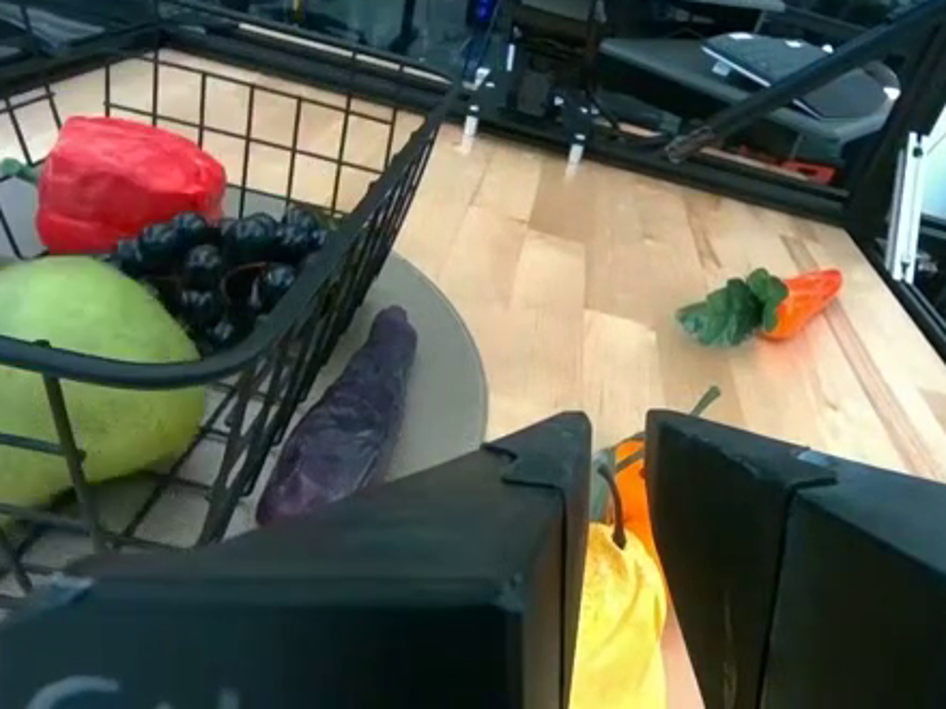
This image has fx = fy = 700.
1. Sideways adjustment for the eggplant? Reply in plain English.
Laterally, the eggplant lies away from the gripper tips by 0.089 m to the left.
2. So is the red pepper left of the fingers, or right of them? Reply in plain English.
To grasp the red pepper, the jaws have to slide left.
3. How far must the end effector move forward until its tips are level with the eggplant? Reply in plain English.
The forward distance from the fingertips along the gripper's axis to the eggplant is 0.134 m.
